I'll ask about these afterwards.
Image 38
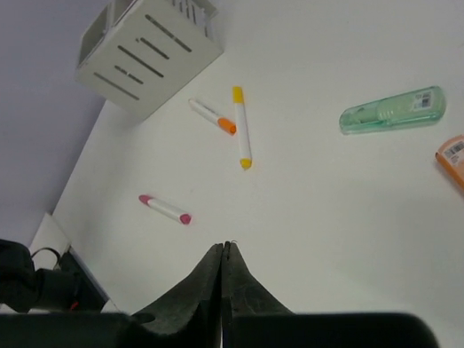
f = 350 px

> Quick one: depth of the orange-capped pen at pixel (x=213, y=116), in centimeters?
45.6
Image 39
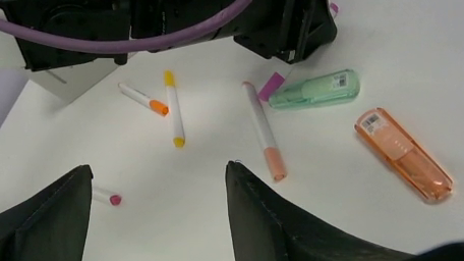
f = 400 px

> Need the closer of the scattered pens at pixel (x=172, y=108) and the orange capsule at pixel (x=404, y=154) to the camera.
orange capsule
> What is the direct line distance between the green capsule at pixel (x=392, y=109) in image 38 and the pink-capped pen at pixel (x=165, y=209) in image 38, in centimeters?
29.8
